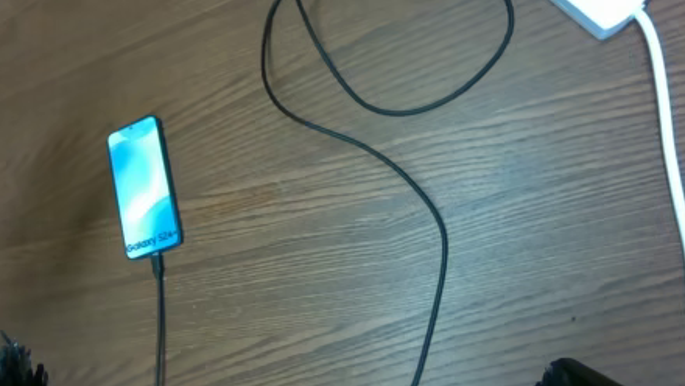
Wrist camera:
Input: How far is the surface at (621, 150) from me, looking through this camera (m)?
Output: approximately 0.439 meters
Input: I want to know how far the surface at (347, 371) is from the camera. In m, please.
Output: approximately 0.476 meters
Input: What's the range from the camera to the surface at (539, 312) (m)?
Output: approximately 0.439 meters
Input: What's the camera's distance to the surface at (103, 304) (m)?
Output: approximately 0.566 meters
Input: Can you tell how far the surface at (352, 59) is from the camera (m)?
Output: approximately 0.521 meters
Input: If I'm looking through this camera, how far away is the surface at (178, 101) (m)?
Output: approximately 0.576 meters
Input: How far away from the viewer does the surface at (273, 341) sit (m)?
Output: approximately 0.501 meters
